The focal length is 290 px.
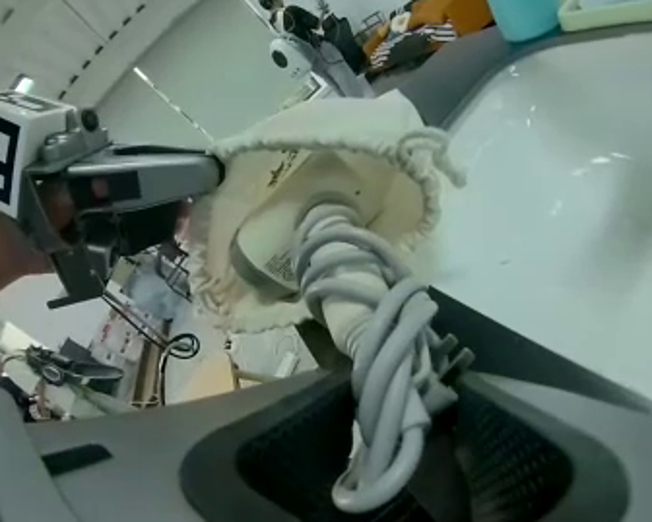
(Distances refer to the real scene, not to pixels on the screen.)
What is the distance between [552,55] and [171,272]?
442.3 centimetres

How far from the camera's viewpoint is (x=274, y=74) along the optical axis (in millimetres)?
3987

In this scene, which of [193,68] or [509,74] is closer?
[509,74]

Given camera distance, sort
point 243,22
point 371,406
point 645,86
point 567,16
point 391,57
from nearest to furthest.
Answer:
point 371,406, point 645,86, point 567,16, point 391,57, point 243,22

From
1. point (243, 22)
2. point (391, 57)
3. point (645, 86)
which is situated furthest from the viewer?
point (243, 22)

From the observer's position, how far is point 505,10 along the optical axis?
0.21m

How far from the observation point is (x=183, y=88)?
144.50 inches

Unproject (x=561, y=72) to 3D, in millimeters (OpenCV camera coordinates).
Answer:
(226, -190, 195)

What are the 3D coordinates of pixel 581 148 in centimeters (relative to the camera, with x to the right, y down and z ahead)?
(24.4, -10.9, 20.2)

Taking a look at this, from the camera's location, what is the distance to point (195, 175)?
0.19 meters

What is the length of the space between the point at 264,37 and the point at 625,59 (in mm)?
4844

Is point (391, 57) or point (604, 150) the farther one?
point (391, 57)

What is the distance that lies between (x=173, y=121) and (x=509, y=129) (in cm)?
463.8

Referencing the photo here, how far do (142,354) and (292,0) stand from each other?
5.23m

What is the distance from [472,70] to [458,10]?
2663mm

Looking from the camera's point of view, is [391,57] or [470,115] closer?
[470,115]

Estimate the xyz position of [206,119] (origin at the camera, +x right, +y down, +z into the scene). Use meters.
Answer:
(-1.782, -1.955, 3.966)

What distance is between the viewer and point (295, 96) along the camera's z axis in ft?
13.91

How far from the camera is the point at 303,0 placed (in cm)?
351.8

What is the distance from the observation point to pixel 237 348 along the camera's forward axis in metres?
2.14

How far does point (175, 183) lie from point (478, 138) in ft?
0.88

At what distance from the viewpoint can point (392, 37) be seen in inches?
113.89

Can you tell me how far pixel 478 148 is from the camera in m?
0.25
